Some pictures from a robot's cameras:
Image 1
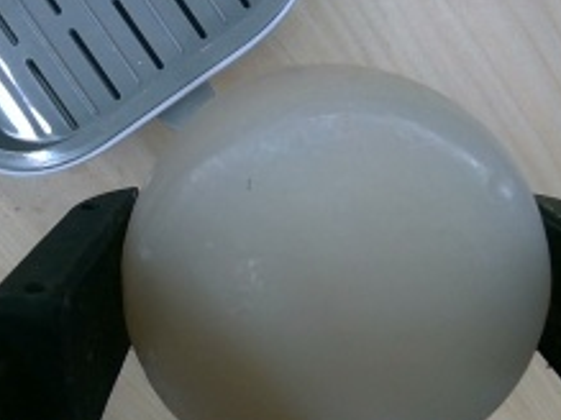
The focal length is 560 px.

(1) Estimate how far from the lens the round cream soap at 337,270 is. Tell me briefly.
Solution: That's 7.7 cm.
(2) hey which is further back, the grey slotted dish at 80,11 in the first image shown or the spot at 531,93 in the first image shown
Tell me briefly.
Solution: The spot at 531,93 in the first image shown lies farther out.
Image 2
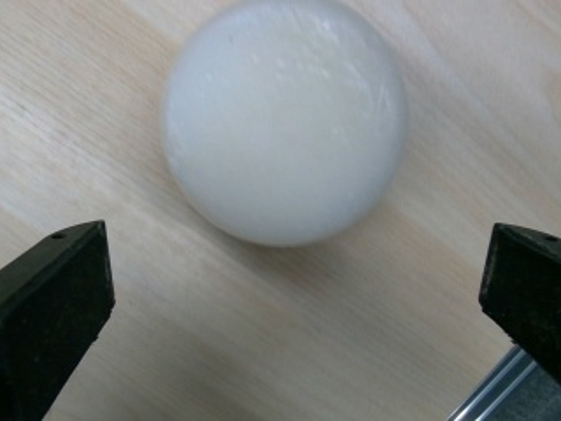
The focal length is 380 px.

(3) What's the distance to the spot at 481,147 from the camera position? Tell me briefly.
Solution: Roughly 13.4 cm.
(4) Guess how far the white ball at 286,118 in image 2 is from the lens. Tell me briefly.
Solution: It's about 9.2 cm away.
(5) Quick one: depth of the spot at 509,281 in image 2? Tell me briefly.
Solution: I'd say 8.2 cm.
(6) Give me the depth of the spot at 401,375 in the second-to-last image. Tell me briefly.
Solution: It's roughly 8.2 cm from the lens.
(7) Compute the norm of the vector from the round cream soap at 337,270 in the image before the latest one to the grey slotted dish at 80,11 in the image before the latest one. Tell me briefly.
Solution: Straight line: 15.5 cm.
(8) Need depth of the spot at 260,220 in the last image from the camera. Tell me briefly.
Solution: Somewhere near 9.7 cm.
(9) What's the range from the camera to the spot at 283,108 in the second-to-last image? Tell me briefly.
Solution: 7.4 cm from the camera.
